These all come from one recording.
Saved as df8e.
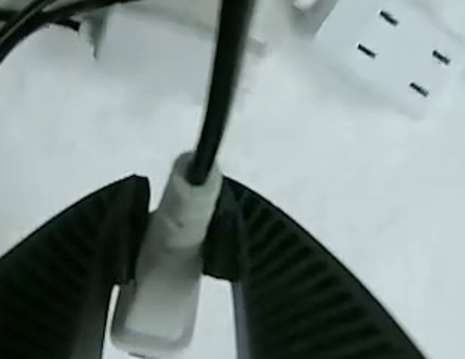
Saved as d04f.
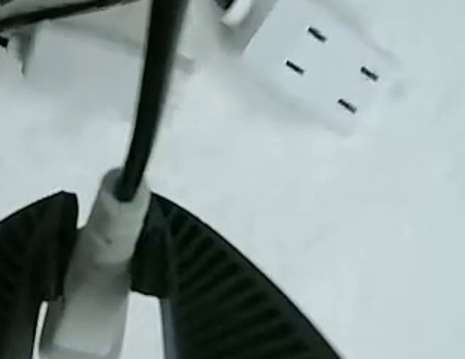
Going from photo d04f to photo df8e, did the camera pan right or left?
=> Left.
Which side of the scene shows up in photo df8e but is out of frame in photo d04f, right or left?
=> Left.
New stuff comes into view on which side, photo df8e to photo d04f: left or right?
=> Right.
